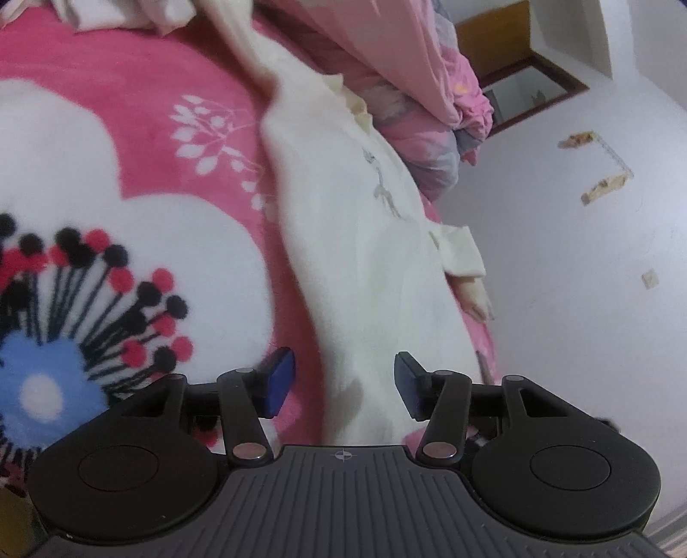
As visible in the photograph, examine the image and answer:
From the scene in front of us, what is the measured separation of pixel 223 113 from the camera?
0.645 feet

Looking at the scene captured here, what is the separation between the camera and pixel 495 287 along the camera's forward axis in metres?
1.566

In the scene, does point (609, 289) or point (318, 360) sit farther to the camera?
point (609, 289)

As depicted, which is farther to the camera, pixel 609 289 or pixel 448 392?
pixel 609 289

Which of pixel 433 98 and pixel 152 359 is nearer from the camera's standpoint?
pixel 152 359

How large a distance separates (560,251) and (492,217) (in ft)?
1.552

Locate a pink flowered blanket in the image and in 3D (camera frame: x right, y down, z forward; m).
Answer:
[128,142], at (-0.102, -0.066, 0.115)

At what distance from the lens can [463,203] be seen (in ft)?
6.201

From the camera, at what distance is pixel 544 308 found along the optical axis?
4.443ft

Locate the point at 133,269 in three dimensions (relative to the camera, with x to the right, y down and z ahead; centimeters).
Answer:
(-7.9, -0.5, 10.1)

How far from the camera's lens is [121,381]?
82mm

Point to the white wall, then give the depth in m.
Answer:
(579,266), 1.299 m

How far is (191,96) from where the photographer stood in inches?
6.62

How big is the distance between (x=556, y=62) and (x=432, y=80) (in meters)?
2.393

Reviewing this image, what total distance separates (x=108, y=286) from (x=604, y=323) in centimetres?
167.1

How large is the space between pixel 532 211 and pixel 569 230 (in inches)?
10.11

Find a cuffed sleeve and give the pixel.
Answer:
(462, 253)

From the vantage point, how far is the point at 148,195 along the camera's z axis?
11.9 centimetres

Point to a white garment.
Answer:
(369, 240)

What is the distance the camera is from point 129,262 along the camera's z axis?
3.94 inches

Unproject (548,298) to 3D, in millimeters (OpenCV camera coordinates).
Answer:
(1003, 82, 1357)
